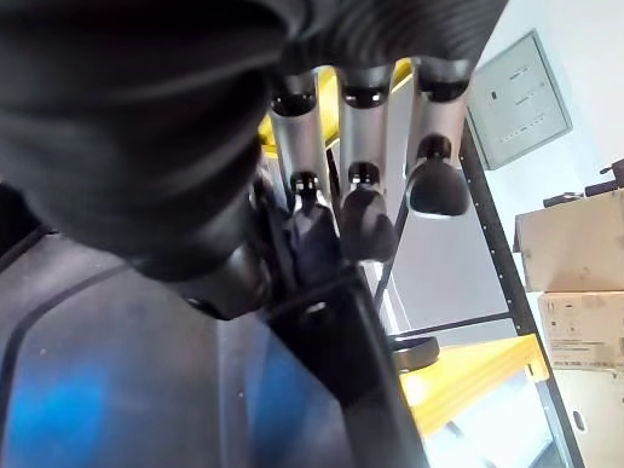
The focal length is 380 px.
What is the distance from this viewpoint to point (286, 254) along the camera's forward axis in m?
0.114

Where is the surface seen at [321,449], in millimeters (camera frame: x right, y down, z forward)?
(2, 53, 91)

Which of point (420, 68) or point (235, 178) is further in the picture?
point (420, 68)

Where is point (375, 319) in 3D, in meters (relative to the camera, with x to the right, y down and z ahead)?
(0.018, 0.024, 0.105)

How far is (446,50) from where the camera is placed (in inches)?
3.54

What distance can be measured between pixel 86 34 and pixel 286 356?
0.272 feet

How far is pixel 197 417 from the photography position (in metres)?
0.103

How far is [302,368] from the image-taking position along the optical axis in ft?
0.337

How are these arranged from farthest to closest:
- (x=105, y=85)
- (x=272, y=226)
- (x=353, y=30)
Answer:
1. (x=272, y=226)
2. (x=353, y=30)
3. (x=105, y=85)

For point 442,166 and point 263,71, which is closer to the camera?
point 263,71

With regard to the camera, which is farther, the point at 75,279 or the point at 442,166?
the point at 75,279

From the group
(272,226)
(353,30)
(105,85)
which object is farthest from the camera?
(272,226)

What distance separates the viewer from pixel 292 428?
9.5 centimetres

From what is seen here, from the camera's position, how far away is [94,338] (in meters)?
0.124

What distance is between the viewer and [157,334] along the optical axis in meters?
0.119

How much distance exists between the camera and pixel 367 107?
4.59 inches

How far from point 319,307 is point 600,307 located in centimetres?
128.9

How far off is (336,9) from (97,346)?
116 mm

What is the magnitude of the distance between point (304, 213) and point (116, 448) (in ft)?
0.272

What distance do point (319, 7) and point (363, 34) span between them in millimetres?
13

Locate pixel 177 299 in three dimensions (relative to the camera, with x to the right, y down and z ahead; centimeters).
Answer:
(-4.3, 2.1, 12.4)

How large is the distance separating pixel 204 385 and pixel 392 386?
0.174 feet

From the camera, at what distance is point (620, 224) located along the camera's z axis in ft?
3.498
